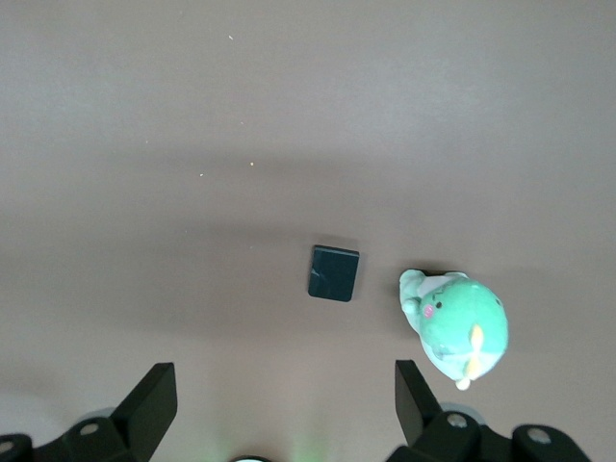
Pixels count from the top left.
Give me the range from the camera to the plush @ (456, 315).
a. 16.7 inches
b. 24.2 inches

a

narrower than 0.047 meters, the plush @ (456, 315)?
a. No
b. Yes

a

